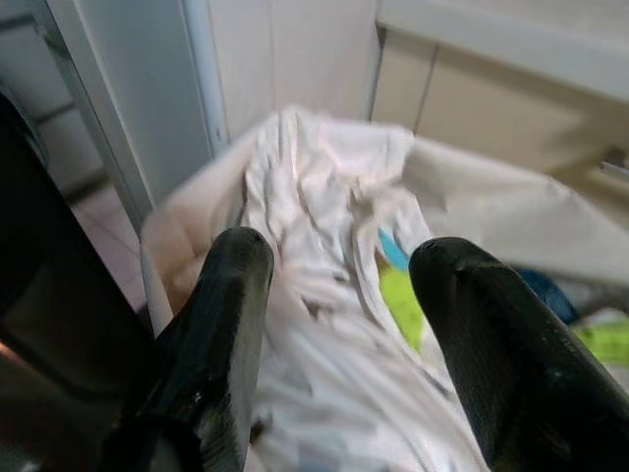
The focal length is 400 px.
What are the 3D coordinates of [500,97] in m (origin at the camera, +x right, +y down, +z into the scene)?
(0.172, -0.123, 0.364)

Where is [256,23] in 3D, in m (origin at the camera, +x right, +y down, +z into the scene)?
(-0.040, -0.142, 0.270)

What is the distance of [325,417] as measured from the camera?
19.2cm

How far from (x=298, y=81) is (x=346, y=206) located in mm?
123

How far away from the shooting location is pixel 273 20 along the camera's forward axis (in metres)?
0.280

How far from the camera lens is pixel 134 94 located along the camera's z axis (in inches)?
13.42

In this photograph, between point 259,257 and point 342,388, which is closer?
point 259,257

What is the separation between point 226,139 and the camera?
0.309 m

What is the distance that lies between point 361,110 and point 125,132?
0.828 feet

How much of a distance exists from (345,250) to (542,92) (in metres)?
0.226

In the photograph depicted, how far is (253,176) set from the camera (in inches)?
11.16

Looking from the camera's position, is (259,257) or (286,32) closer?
(259,257)

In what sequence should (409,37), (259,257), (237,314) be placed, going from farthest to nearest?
(409,37), (259,257), (237,314)

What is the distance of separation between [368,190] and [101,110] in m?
0.262

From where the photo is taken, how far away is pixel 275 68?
30.9cm

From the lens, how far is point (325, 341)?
0.222 m

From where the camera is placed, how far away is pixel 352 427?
186mm

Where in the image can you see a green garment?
[408, 300]
